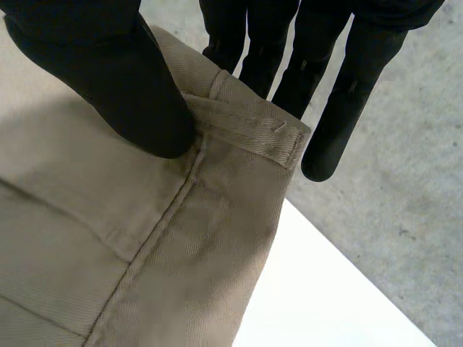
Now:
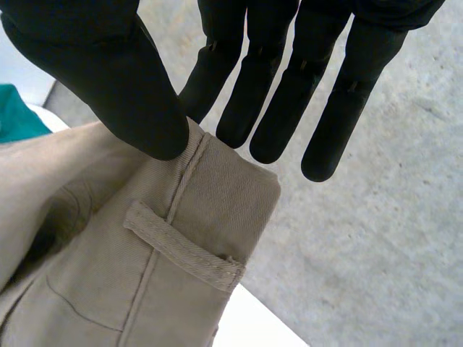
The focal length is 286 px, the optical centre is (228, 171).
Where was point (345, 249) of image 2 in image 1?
[444, 163]
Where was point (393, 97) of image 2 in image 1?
out of view
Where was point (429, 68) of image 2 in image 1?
out of view
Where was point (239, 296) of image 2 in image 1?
[289, 216]
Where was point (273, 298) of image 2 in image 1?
[331, 224]
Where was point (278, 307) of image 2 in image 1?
[338, 235]
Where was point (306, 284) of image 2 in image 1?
[380, 207]
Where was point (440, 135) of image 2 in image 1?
out of view
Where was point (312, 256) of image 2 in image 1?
[393, 172]
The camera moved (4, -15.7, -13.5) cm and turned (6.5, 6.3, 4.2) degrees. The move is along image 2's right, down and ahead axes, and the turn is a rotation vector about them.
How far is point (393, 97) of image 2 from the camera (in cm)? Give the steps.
Match in image 1: out of view, so can't triangulate
Estimated depth ≈ 58.7 cm
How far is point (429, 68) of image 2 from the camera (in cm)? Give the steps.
Match in image 1: out of view, so can't triangulate
Estimated depth ≈ 56.4 cm
